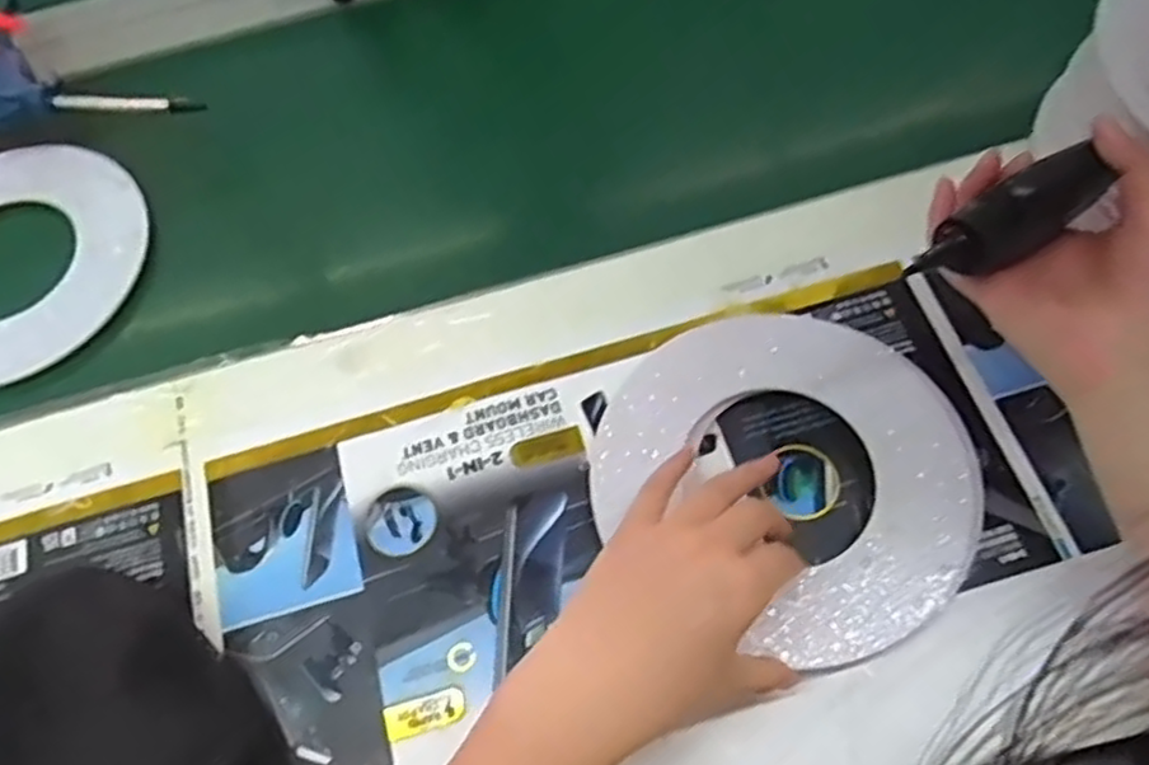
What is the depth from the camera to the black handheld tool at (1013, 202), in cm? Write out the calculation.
Edges: (908, 271), (1095, 146)
True span across the view ≈ 10.0 cm
Span in the image = sqrt((1095 - 908)^2 + (271 - 146)^2) = 225 px
Focal length ≈ 820 px
Distance = focal length * true span / span in the image = 820 * 10.0 / 225 = 36.4 cm
